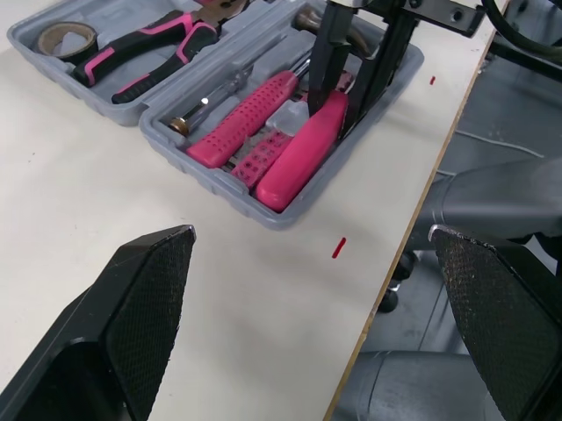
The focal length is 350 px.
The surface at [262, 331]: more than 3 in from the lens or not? Yes.
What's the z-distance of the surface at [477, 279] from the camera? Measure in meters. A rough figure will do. 0.08 m.
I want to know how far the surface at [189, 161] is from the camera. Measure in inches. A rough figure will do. That's 8 in.
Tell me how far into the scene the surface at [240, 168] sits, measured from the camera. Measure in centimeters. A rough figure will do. Approximately 21 cm.
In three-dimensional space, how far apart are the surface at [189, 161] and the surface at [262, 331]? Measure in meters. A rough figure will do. approx 0.11 m
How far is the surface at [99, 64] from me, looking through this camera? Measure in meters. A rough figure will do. About 0.24 m from the camera.
